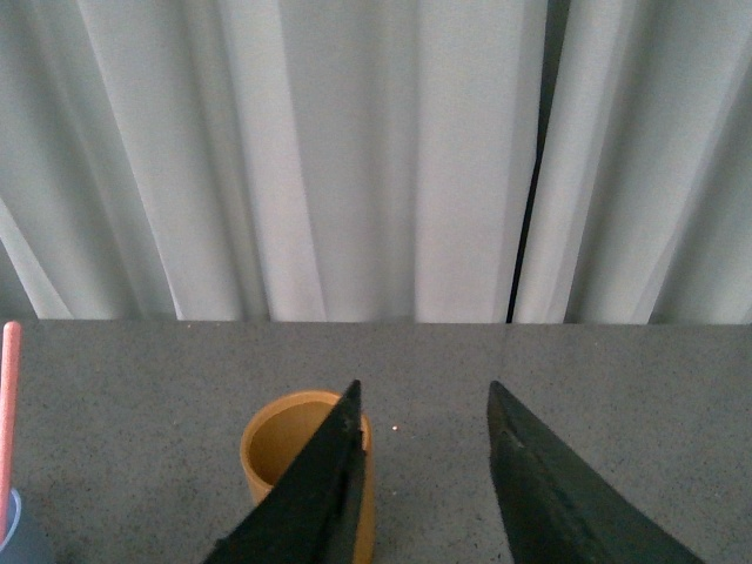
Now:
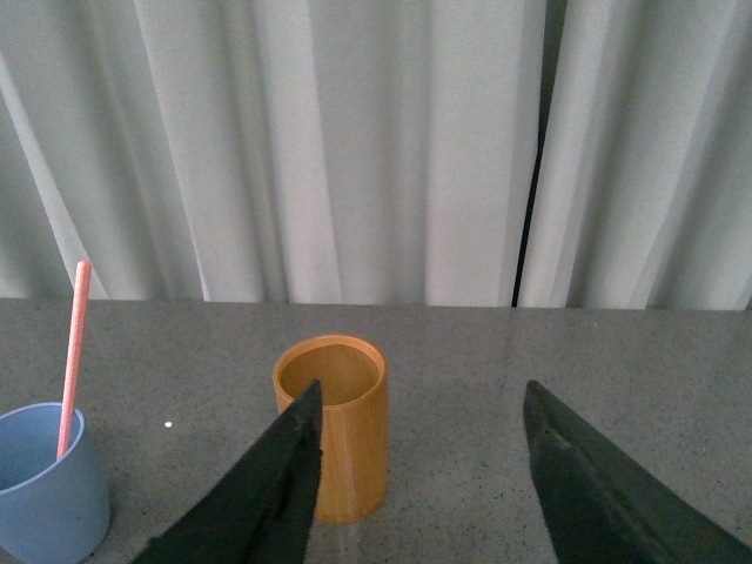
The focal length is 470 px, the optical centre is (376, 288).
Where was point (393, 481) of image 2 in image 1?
[380, 540]
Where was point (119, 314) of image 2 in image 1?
[84, 336]
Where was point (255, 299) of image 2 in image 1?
[232, 316]
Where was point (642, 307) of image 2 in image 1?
[645, 322]
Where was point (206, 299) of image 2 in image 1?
[179, 317]
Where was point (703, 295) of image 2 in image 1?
[709, 309]
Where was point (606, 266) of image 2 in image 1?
[608, 278]
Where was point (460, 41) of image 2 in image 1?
[451, 40]
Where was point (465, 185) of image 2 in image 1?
[458, 197]
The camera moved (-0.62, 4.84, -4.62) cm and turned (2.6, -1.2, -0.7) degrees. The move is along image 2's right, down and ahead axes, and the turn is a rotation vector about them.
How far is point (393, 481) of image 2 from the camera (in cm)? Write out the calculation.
Same point in image 1: (380, 540)
Lens distortion: small
Corrected for the turn = (380, 540) rotated by (-2.6, 1.2, 0.7) degrees = (387, 568)
Shift in y = 568 - 481 = 87 px
Pixels from centre = 568 - 288 = 280 px
Depth = (focal length · move down - pixels from centre · move ahead) / shift = (470 · 4.84 - 280 · (-4.62)) / 87 = (2274.8 - (-1293.6)) / 87 = 3568.4 / 87 = 41.0 cm
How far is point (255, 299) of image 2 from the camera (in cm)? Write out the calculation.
Same point in image 1: (232, 316)
Lens distortion: small
Corrected for the turn = (232, 316) rotated by (-2.6, 1.2, 0.7) degrees = (242, 336)
Shift in y = 336 - 299 = 37 px
Pixels from centre = 336 - 288 = 48 px
Depth = (focal length · move down - pixels from centre · move ahead) / shift = (470 · 4.84 - 48 · (-4.62)) / 37 = (2274.8 - (-221.76)) / 37 = 2496.56 / 37 = 67.5 cm
